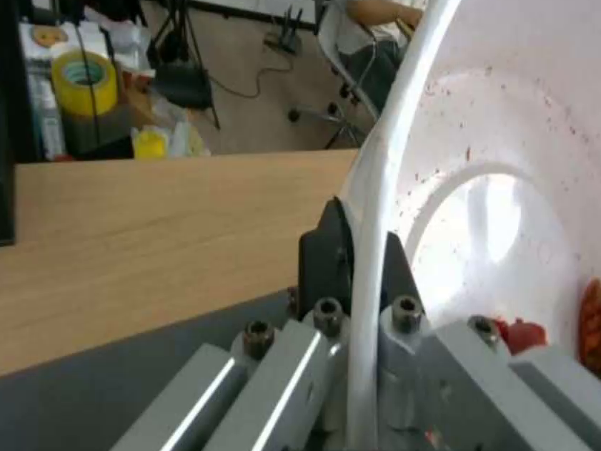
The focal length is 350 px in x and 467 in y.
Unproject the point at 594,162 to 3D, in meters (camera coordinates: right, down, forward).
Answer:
(0.179, -0.029, 0.204)

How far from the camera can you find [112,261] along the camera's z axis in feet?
1.637

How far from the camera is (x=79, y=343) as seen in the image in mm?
427

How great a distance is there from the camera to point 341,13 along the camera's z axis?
1.831m

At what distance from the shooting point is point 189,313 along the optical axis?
496mm

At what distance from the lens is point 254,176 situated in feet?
2.303

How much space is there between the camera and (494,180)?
20.1cm

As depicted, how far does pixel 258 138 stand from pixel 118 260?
65.69 inches

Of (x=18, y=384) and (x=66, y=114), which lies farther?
(x=66, y=114)

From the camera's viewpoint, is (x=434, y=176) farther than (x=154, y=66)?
No

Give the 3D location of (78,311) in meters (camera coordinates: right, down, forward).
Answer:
(-0.281, 0.082, 0.446)

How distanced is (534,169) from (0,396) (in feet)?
1.695

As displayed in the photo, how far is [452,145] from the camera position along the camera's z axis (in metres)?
0.193

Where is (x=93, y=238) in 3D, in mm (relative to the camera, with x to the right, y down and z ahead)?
(-296, 14, 506)

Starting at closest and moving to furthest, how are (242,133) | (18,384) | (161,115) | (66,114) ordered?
(18,384), (66,114), (161,115), (242,133)

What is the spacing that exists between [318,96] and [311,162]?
1953mm

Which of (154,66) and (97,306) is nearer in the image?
(97,306)

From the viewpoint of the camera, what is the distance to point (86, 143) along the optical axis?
803mm

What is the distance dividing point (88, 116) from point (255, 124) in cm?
142.5

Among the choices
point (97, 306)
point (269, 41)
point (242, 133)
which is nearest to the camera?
point (97, 306)

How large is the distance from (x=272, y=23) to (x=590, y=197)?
3078 millimetres

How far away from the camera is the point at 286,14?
2.940 m
